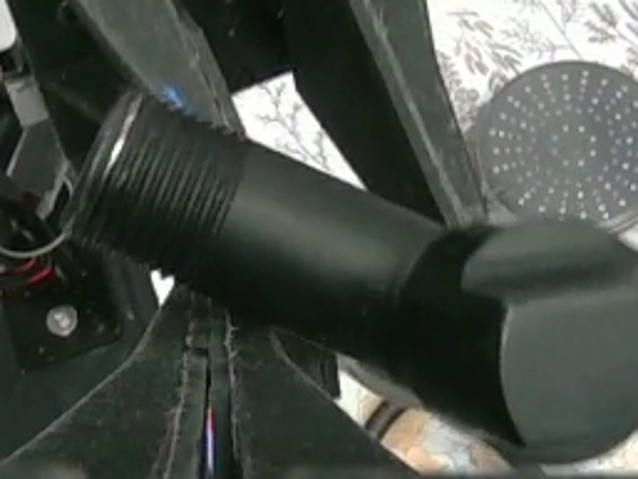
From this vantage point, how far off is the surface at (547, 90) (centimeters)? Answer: approx. 63.9 cm
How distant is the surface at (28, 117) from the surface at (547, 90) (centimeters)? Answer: approx. 33.0 cm
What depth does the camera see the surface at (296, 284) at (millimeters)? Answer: approx. 110 mm
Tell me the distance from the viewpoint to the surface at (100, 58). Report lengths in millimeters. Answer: approx. 166 mm
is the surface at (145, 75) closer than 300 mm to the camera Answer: yep
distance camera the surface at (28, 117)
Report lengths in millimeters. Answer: approx. 506 mm
